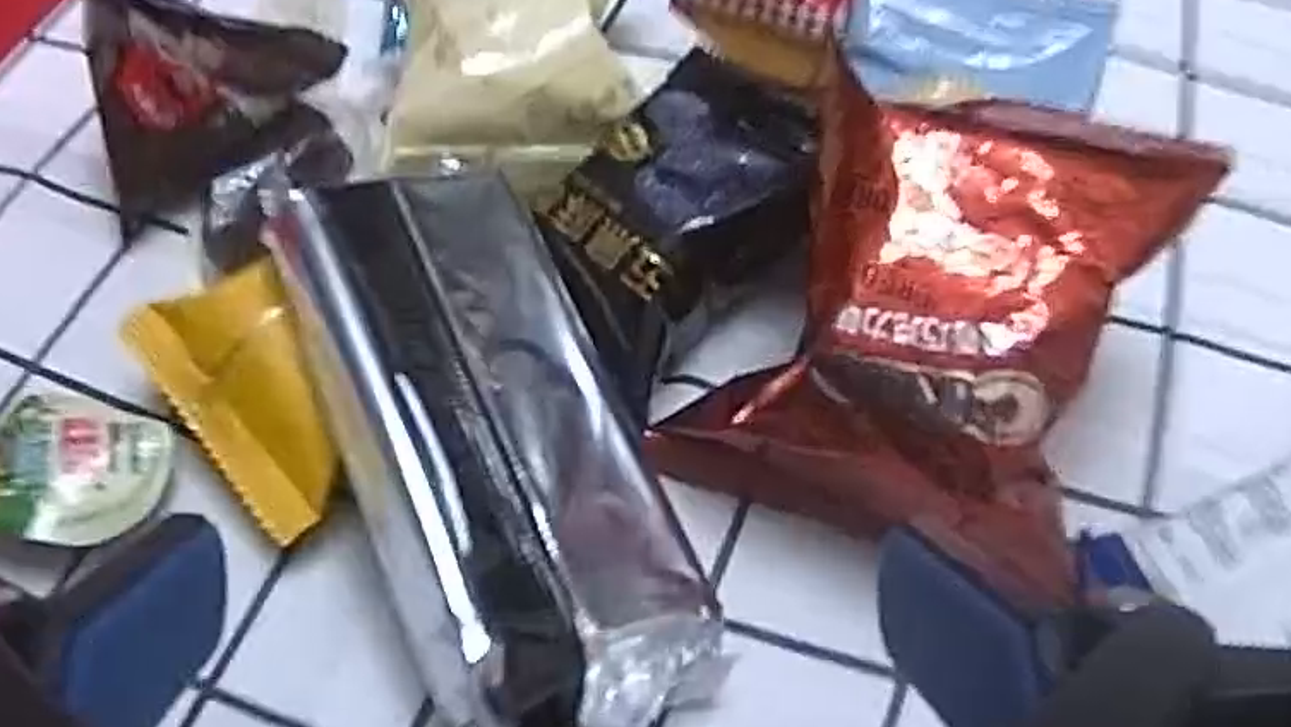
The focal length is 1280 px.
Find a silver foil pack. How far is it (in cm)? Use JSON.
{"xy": [552, 597], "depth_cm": 19.7}
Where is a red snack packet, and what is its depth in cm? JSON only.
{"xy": [981, 240], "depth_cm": 21.1}
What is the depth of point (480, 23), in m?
0.281
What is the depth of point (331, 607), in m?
0.230
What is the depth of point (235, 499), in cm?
24.6
